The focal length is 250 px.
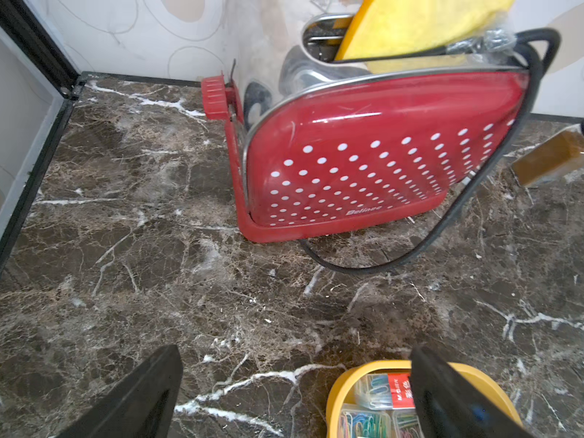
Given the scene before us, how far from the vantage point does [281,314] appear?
0.906 feet

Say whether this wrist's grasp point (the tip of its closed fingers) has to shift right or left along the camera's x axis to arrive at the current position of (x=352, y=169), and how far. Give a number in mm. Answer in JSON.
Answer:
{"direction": "right", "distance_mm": 46}

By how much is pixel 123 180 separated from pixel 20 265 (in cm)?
13.2

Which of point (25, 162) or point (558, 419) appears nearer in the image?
point (558, 419)

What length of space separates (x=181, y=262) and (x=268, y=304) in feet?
0.362

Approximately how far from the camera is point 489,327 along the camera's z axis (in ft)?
0.960

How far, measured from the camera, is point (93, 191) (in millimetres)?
308

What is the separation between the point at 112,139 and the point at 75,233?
128 mm

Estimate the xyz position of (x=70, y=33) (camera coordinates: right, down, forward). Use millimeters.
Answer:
(-319, -250, 355)

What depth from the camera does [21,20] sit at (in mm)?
313

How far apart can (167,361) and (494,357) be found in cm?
35.4

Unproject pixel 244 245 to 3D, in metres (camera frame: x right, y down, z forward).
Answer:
(-0.058, 0.030, 0.302)

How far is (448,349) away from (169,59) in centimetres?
53.9

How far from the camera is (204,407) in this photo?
0.784 ft

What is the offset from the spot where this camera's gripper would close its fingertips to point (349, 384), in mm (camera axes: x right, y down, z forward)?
(45, 75, 103)

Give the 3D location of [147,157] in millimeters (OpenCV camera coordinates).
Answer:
(-196, -77, 333)

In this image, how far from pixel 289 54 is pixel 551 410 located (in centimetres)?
42.5

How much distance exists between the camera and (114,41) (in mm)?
364

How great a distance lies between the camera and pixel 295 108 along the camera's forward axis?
146 millimetres

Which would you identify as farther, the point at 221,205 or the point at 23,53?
the point at 23,53

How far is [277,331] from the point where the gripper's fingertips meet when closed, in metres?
0.187

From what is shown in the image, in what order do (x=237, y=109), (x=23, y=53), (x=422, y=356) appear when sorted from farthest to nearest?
1. (x=23, y=53)
2. (x=237, y=109)
3. (x=422, y=356)

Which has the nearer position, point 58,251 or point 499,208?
point 58,251

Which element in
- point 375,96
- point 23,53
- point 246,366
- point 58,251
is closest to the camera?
point 375,96

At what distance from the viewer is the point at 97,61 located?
38.9cm

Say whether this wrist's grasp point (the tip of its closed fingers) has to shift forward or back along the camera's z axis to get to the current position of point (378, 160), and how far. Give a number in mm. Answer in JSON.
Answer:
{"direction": "forward", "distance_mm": 89}

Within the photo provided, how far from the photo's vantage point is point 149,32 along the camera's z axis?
354 mm
